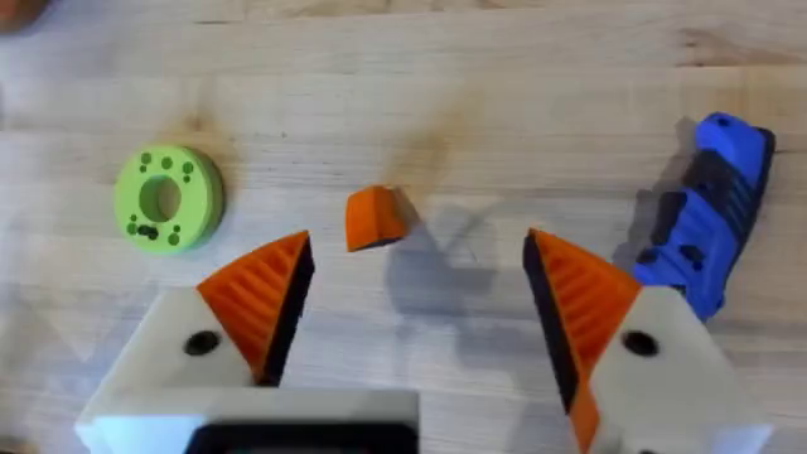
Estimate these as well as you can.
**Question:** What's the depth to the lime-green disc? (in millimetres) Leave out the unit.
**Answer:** 374

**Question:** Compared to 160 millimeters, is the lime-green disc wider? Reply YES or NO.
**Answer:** NO

